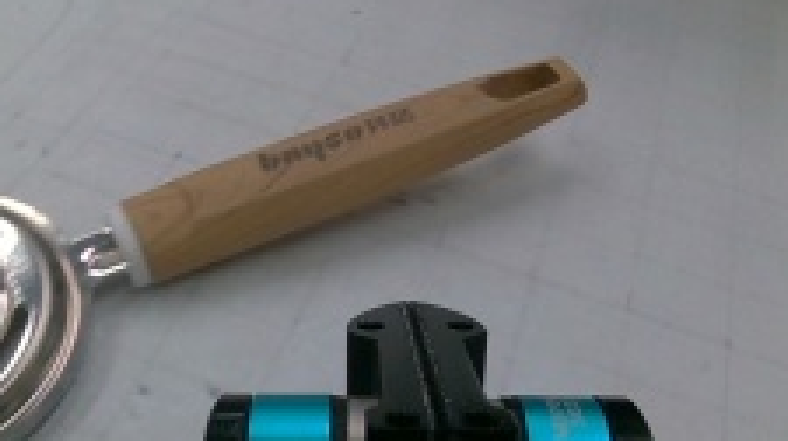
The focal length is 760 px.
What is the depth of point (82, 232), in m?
0.179
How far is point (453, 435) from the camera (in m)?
0.073
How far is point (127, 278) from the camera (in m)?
0.173
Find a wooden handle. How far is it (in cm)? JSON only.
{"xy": [292, 183], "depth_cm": 17.0}
